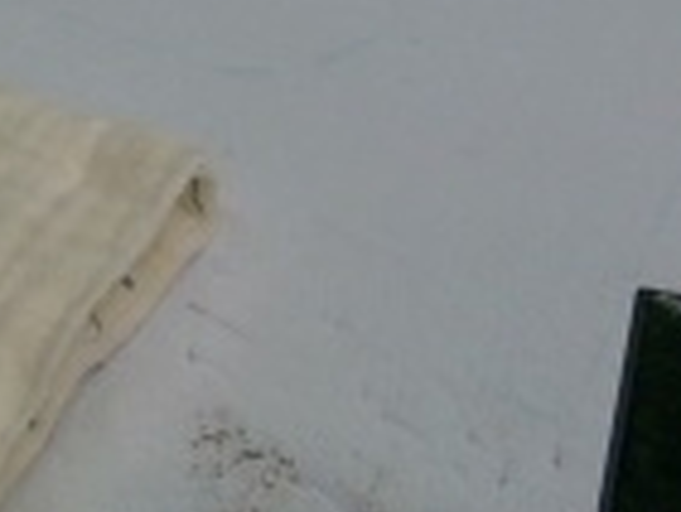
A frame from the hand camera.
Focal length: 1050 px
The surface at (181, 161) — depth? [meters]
Around 0.198 meters.
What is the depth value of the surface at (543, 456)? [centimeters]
Around 18.1 centimeters.
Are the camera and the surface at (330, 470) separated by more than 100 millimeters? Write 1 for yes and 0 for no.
1
